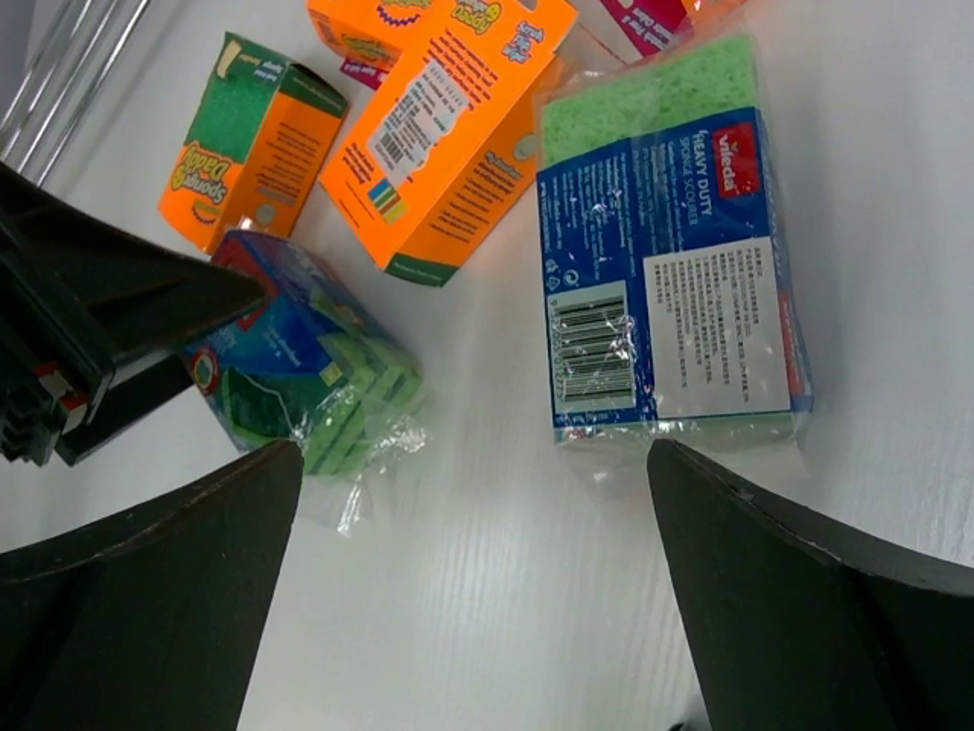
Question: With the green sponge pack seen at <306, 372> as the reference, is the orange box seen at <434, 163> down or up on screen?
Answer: Up.

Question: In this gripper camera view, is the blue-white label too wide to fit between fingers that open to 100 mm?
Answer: No.

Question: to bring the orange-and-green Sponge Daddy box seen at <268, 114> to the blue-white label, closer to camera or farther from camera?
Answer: Closer.

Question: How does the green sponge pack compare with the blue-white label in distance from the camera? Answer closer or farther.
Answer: Farther.

